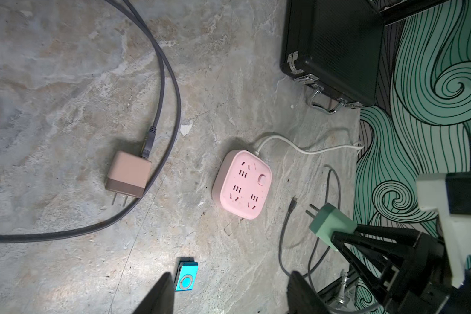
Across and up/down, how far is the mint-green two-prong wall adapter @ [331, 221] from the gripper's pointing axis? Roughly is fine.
Right 0.13 m, then down 0.09 m
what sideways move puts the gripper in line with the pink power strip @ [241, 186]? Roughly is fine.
Right 0.02 m
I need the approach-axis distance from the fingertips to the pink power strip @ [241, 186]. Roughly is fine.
Approximately 0.22 m
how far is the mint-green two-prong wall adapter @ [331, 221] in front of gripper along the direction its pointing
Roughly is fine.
Approximately 0.14 m
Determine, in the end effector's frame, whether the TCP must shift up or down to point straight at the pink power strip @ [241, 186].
Down
